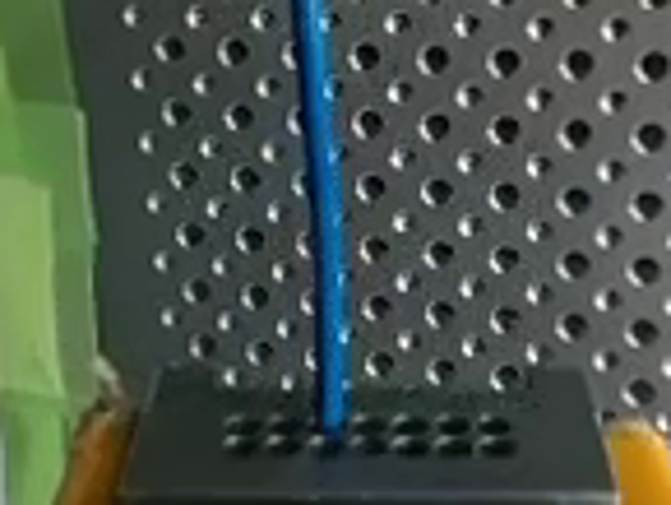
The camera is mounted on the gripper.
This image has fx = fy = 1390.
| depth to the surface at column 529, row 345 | 0.420 metres |
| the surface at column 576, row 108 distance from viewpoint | 0.384 metres |
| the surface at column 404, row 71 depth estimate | 0.394 metres |
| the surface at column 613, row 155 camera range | 0.387 metres |
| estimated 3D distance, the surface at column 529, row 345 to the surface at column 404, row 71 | 0.092 metres |
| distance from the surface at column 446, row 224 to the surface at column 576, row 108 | 0.053 metres |
